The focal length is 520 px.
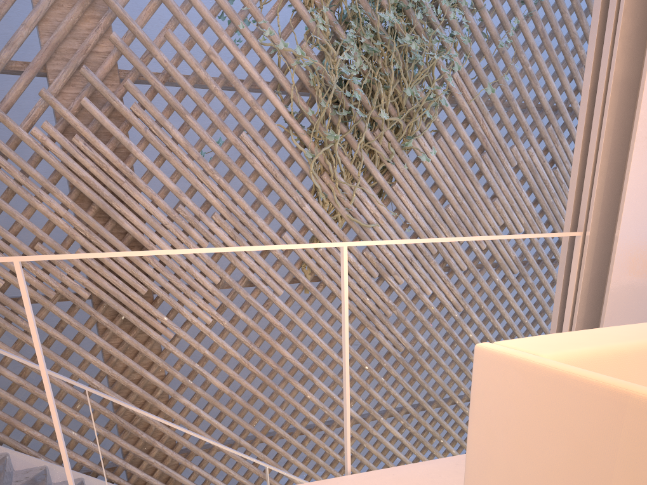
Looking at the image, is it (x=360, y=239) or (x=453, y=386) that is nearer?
(x=360, y=239)

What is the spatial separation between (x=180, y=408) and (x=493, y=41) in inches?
113

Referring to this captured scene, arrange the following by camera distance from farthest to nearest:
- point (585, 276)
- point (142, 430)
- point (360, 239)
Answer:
point (360, 239) > point (142, 430) > point (585, 276)

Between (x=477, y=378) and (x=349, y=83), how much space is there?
6.87ft

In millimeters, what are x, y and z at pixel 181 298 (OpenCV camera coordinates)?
(-606, 226, 2319)

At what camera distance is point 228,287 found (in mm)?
2520

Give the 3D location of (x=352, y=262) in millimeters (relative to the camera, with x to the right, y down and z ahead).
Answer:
(138, 96, 2683)

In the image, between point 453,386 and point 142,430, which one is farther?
point 453,386

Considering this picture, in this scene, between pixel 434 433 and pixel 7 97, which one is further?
pixel 434 433

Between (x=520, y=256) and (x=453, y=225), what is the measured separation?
589 mm

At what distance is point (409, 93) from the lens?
272 centimetres

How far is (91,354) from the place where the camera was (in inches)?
85.2

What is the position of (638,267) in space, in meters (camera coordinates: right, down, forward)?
(0.68, 0.05, 1.19)

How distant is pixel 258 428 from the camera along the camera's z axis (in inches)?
155

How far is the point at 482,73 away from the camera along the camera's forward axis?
2975 mm

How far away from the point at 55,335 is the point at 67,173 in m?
0.59

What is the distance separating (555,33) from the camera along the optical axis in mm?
3181

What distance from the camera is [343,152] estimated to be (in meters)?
2.69

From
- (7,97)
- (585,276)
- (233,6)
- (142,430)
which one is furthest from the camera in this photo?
(233,6)

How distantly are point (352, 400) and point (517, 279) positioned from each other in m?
1.24

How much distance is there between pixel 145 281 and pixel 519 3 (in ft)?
7.36

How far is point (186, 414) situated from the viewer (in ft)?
7.77

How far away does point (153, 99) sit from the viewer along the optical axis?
377cm
